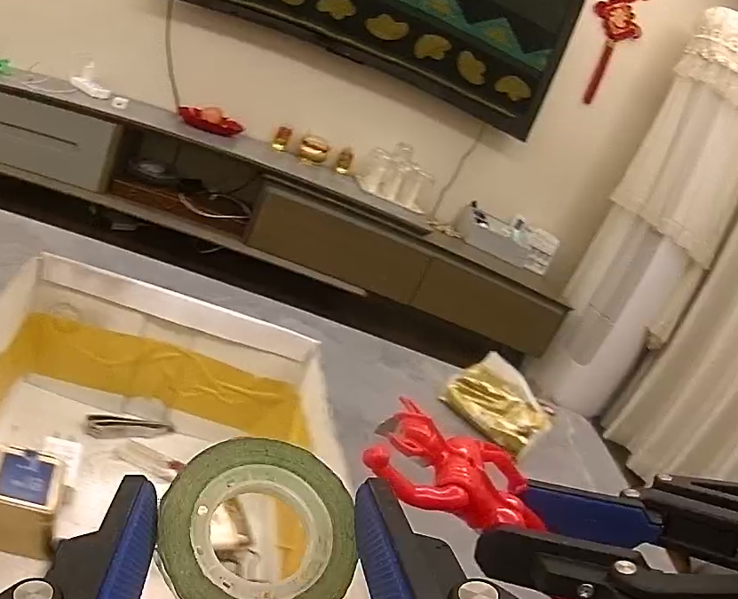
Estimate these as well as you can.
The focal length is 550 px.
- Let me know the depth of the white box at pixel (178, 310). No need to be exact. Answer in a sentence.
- The estimated depth of the white box at pixel (178, 310) from the camera is 37 cm.
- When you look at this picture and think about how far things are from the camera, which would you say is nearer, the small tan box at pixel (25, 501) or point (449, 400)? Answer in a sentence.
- From the camera's viewpoint, the closer of the small tan box at pixel (25, 501) and point (449, 400) is the small tan box at pixel (25, 501).
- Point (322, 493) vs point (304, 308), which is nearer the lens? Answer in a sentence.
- Depth-wise, of point (322, 493) and point (304, 308), the nearer is point (322, 493).
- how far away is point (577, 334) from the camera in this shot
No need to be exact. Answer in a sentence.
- The estimated depth of point (577, 334) from the camera is 198 cm.
